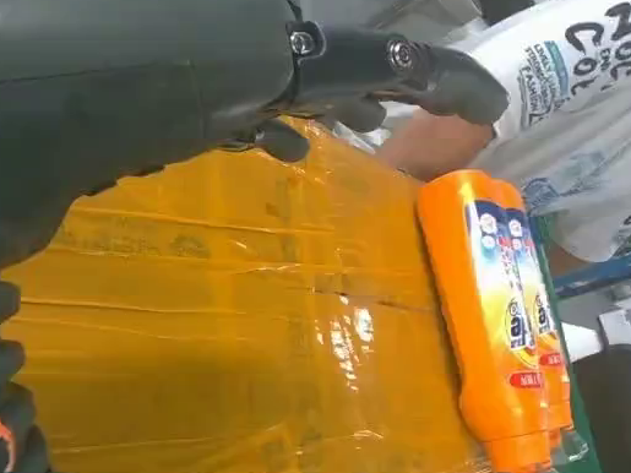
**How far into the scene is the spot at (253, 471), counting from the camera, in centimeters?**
26.8

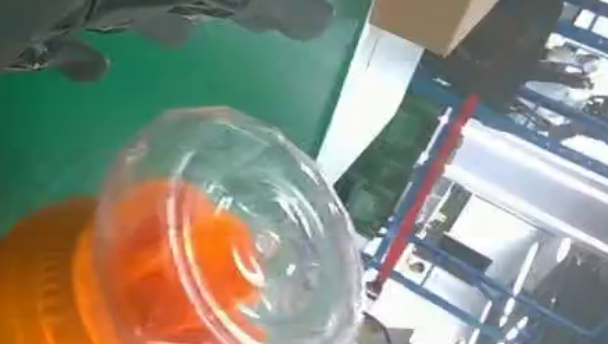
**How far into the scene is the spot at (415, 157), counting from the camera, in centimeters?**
269.6

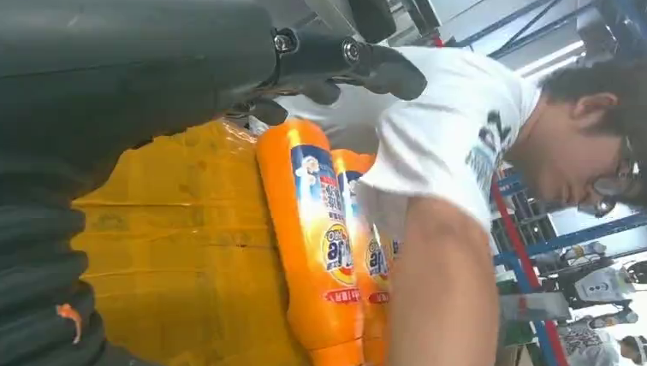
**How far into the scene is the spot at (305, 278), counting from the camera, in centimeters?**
36.4

